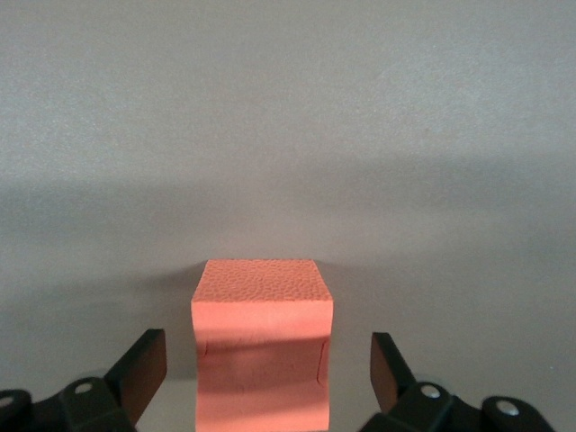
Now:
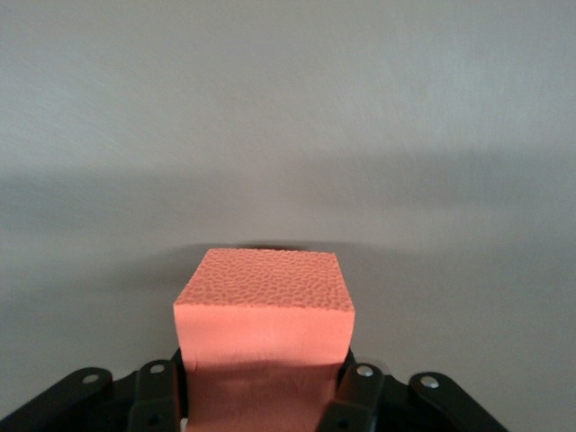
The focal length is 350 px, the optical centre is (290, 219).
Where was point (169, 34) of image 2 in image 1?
[117, 16]
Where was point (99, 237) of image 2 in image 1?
[52, 222]
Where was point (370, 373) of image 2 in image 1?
on the gripper
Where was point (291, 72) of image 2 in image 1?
[241, 53]
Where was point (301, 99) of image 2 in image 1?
[252, 80]
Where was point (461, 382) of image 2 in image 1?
[425, 364]
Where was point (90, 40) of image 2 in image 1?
[35, 20]
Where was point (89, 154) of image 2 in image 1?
[39, 137]
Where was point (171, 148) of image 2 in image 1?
[123, 131]
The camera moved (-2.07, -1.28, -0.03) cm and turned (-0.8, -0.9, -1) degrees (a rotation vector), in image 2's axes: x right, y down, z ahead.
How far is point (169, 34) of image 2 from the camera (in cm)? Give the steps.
Same point in image 1: (117, 16)
Lens distortion: small
Corrected for the turn = (117, 16) rotated by (0.8, 0.9, 1) degrees = (126, 8)
Shift in x = 126 - 169 = -43 px
Pixels from centre = 126 - 290 = -164 px
Depth = (focal length * move right - pixels from centre * move ahead) / shift = (350 * (-2.07) - (-164) * (-0.03)) / (-43) = (-724.5 - 4.92) / (-43) = -729.42 / (-43) = 17.0 cm
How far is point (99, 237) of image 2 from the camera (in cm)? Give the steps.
Same point in image 1: (52, 222)
Lens distortion: small
Corrected for the turn = (52, 222) rotated by (0.8, 0.9, 1) degrees = (60, 213)
Shift in x = 60 - 99 = -39 px
Pixels from centre = 60 - 290 = -230 px
Depth = (focal length * move right - pixels from centre * move ahead) / shift = (350 * (-2.07) - (-230) * (-0.03)) / (-39) = (-724.5 - 6.9) / (-39) = -731.4 / (-39) = 18.8 cm
